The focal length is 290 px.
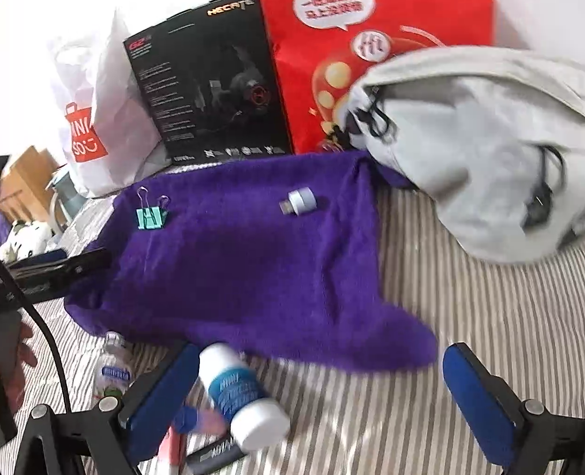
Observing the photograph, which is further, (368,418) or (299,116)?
(299,116)

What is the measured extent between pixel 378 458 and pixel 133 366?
0.732ft

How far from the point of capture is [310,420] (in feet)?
0.550

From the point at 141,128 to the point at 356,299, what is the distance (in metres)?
0.390

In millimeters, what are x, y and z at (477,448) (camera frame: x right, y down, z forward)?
(122, 141, 123)

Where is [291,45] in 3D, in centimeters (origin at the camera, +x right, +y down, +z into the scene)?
(-0.6, -19.5, 24.5)

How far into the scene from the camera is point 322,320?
0.203 meters

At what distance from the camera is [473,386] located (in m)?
0.071

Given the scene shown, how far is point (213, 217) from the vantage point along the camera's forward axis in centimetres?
32.1

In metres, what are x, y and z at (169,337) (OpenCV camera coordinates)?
(-0.103, 0.080, 0.211)

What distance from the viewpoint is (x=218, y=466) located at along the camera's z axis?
149 mm

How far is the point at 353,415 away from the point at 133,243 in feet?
1.036

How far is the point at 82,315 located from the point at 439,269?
350mm

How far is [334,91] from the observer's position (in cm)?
26.7

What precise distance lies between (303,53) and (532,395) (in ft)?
1.193

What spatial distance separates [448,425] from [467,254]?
6.01 inches

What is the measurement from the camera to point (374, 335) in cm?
16.9

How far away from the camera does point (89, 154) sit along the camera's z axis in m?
0.351

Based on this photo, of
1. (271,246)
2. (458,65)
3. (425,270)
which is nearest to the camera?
(458,65)

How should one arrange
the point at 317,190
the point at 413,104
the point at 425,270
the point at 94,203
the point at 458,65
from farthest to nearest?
the point at 94,203, the point at 317,190, the point at 425,270, the point at 413,104, the point at 458,65

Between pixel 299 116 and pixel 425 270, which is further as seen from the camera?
pixel 299 116

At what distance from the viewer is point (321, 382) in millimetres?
185

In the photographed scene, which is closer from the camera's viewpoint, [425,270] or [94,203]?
[425,270]
